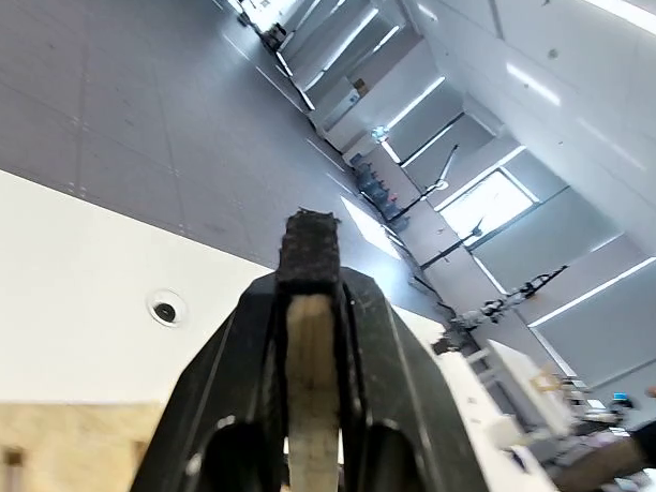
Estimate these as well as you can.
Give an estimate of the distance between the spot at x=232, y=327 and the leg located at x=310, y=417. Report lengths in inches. 1.1
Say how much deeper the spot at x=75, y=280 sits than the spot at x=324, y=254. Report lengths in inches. 10.6
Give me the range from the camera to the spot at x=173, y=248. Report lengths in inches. 19.1
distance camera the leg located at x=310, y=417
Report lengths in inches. 2.9
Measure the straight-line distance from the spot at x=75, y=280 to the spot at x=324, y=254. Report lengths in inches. 15.0
